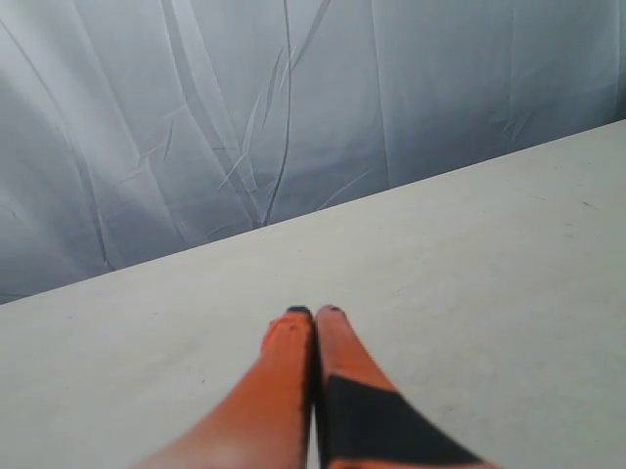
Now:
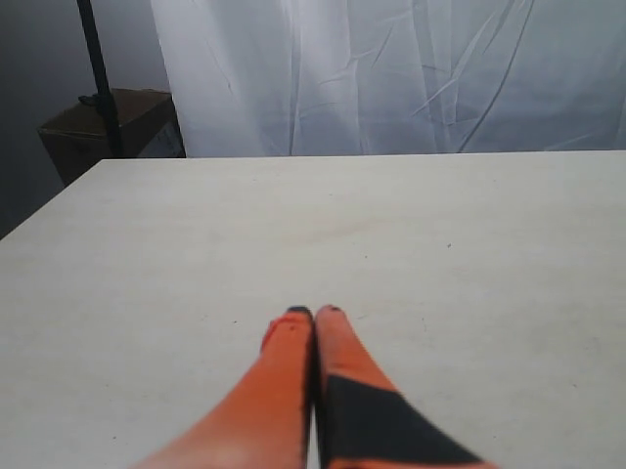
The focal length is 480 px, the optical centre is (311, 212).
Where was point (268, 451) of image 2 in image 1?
on the gripper
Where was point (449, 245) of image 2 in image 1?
hidden
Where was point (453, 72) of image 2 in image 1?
[242, 148]
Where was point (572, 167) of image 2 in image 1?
[358, 218]
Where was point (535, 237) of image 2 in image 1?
[341, 306]
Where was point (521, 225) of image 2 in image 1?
[329, 296]
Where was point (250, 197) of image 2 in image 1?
[72, 343]
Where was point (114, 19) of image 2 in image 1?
out of view
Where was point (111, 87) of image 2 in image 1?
out of view
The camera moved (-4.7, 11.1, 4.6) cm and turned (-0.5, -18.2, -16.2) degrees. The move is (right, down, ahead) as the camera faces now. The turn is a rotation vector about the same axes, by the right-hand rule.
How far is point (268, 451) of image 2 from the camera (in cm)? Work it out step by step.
Match in image 1: it moves with the camera, so can't triangulate
Depth by eye ≈ 6.1 cm
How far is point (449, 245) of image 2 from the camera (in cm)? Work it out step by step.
Match in image 1: hidden, so can't triangulate
Depth by eye ≈ 48.4 cm
